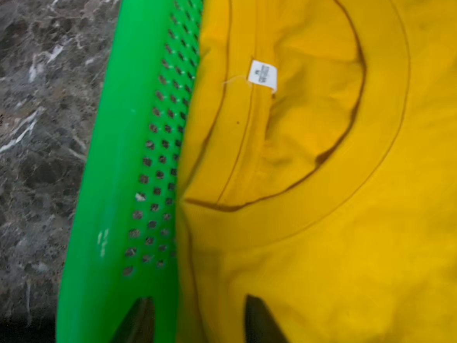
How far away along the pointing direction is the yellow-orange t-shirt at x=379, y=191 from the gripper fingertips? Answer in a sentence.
Measured along the approach axis, the fingertips are short of the yellow-orange t-shirt by 4.9 centimeters.
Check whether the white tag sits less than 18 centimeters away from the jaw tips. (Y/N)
Y
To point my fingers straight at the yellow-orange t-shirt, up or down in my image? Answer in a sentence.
In my own camera frame, to point at the yellow-orange t-shirt I have to go up.
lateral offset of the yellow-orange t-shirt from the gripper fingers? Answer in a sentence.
The left/right gap between the gripper fingers and the yellow-orange t-shirt measures 9.1 centimeters right.
